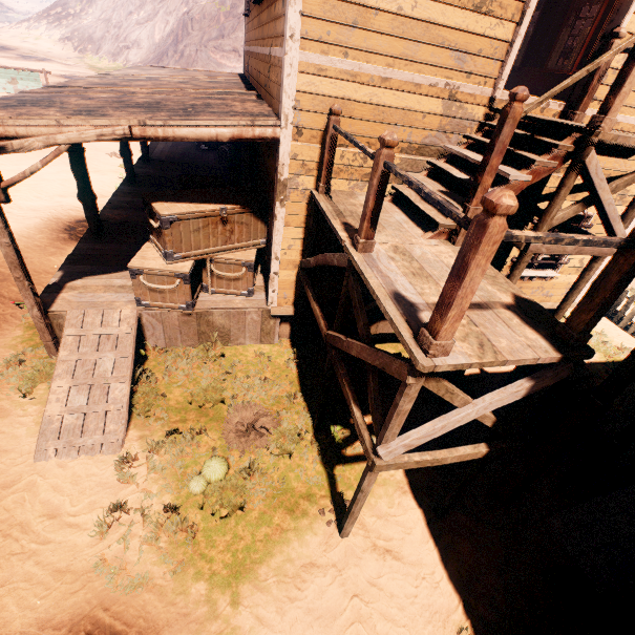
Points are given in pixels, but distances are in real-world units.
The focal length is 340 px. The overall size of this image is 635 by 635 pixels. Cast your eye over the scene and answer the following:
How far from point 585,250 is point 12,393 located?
912 cm

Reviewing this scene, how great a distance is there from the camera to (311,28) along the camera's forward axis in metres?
4.15

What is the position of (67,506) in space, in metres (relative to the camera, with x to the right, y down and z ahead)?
(-3.17, 2.40, 4.35)

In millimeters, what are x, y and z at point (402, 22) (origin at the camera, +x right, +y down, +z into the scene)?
(1108, -3837, 4305)

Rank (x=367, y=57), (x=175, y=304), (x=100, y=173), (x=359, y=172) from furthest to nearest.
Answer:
(x=100, y=173) → (x=175, y=304) → (x=359, y=172) → (x=367, y=57)

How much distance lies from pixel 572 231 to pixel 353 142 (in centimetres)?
421

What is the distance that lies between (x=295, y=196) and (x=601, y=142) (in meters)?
3.99

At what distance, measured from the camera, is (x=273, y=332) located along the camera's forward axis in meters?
7.06

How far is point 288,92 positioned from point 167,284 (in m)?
3.60

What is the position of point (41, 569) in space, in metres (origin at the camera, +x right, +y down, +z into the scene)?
(-3.09, 2.82, 3.85)

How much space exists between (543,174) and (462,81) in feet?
6.62

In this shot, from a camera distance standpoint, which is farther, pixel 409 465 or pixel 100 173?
pixel 100 173

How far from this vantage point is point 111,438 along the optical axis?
16.5ft

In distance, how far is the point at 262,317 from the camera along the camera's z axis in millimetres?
6767

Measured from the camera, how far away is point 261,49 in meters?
6.76

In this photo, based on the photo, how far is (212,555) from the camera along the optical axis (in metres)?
4.14

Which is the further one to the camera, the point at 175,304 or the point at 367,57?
the point at 175,304

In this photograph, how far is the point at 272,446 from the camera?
17.5 feet

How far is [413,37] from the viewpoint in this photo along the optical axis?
442 cm

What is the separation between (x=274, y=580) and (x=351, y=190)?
5545 millimetres

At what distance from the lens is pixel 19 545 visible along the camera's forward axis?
3983 millimetres

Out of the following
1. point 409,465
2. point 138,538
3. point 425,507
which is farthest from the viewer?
point 425,507
